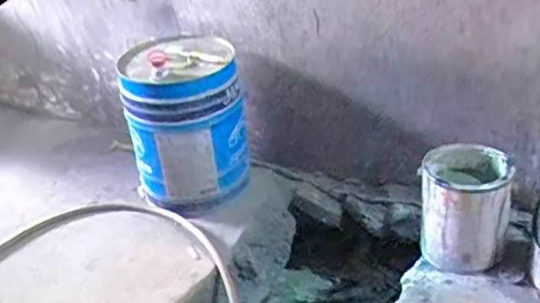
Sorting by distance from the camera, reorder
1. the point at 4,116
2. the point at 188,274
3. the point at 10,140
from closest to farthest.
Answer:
the point at 188,274 < the point at 10,140 < the point at 4,116

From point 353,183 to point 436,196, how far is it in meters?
0.35

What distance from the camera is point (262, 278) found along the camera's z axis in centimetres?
140.9

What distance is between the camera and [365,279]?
1.50 meters

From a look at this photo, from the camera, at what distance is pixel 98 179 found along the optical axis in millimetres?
1578

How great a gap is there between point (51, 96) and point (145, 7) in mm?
526

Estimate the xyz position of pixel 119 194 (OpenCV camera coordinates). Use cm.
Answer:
(-37.7, 10.8, 152.1)

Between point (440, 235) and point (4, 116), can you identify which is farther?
point (4, 116)

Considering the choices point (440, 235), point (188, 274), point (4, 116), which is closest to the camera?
point (440, 235)

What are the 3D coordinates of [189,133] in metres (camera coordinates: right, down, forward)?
(-0.172, -0.038, 1.292)

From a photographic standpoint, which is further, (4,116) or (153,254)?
(4,116)

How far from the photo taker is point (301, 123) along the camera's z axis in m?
1.48

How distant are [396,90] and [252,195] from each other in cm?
40.3

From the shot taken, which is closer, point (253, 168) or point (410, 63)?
point (410, 63)

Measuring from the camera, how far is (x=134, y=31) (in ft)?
5.37

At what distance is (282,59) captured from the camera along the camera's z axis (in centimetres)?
143.1

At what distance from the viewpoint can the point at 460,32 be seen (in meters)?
1.12

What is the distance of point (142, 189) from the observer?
151.9 cm

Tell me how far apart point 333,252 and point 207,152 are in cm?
46.4

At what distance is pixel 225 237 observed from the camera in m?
1.35

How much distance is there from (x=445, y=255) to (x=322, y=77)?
49.1 cm

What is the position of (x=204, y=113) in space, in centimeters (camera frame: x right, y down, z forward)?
(-14.1, -8.1, 130.5)

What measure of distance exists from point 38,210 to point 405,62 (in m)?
0.94
